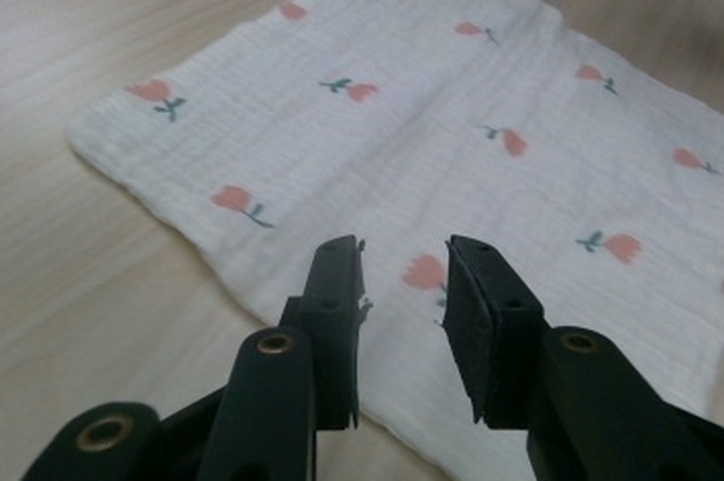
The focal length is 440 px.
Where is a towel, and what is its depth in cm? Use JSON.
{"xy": [406, 123], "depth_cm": 22.3}
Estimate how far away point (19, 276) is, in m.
0.15
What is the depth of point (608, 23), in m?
0.32
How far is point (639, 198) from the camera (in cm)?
22.5
